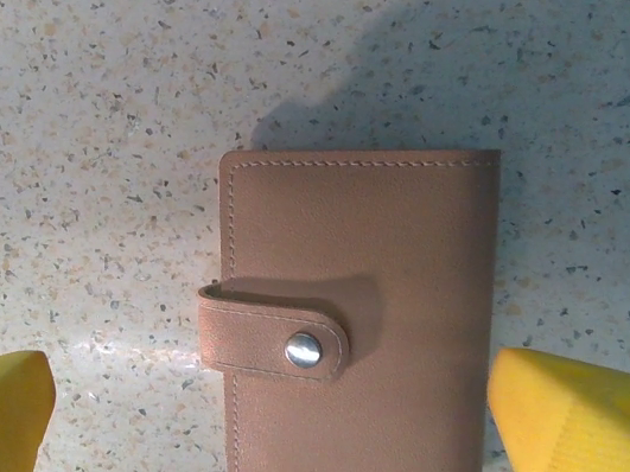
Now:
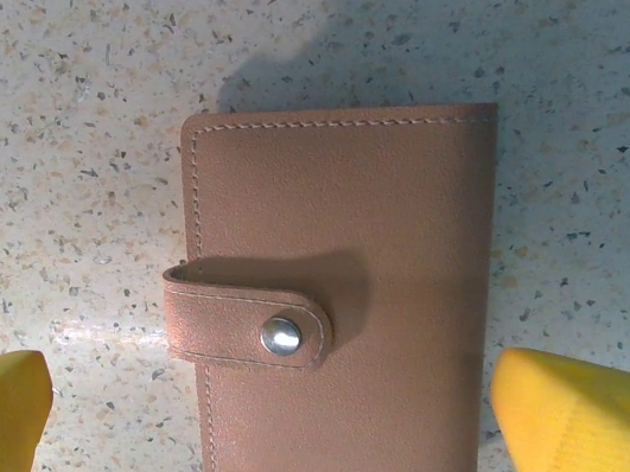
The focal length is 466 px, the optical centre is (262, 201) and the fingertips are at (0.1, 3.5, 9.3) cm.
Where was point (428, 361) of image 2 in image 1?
[436, 378]
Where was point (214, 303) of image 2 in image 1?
[244, 318]
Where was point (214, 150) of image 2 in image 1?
[248, 183]
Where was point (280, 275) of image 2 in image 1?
[304, 295]
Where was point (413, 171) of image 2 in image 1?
[424, 207]
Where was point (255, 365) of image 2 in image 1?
[279, 376]
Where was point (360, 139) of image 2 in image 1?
[377, 178]
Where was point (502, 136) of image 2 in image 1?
[506, 178]
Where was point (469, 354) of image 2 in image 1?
[474, 373]
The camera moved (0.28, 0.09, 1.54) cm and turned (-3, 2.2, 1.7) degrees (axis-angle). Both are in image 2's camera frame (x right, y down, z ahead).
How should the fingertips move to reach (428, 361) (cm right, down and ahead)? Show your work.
Match in image 1: (436, 378)
Lens distortion: small
With the camera's turn undone = (436, 378) rotated by (3, -2.2, -1.7) degrees = (418, 344)
Shift in y = 344 - 361 = -17 px
Pixels from centre = 344 - 201 = 143 px
Depth = (focal length * move down - pixels from centre * move ahead) / shift = (466 * 0.09 - 143 * 1.54) / (-17) = (41.94 - 220.22) / (-17) = -178.28 / (-17) = 10.5 cm
Right of the camera = (x - centre x) * depth / focal length = (428 - 262) * 10.5 / 466 = 3.7 cm
Down from the camera = (y - centre y) * depth / focal length = (361 - 201) * 10.5 / 466 = 3.6 cm
From the fingertips = (right, down, depth) - fingertips = (3.7, 3.6, 10.5) - (0.1, 3.5, 9.3) = (3.6, 0.1, 1.2) cm
Between the fingers? maybe
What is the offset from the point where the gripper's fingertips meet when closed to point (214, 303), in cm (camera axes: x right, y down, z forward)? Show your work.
Match in image 1: (244, 318)
Lens distortion: small
With the camera's turn undone = (244, 318) rotated by (3, -2.2, -1.7) degrees = (229, 293)
Shift in x = 229 - 214 = 15 px
Pixels from centre = 229 - 262 = -33 px
Depth = (focal length * move right - pixels from centre * move ahead) / shift = (466 * 0.28 - (-33) * 1.54) / 15 = (130.48 - (-50.82)) / 15 = 181.3 / 15 = 12.1 cm
Right of the camera = (x - centre x) * depth / focal length = (214 - 262) * 12.1 / 466 = -1.2 cm
Down from the camera = (y - centre y) * depth / focal length = (303 - 201) * 12.1 / 466 = 2.6 cm
From the fingertips = (right, down, depth) - fingertips = (-1.2, 2.6, 12.1) - (0.1, 3.5, 9.3) = (-1.3, -0.9, 2.8) cm
Between the fingers? no
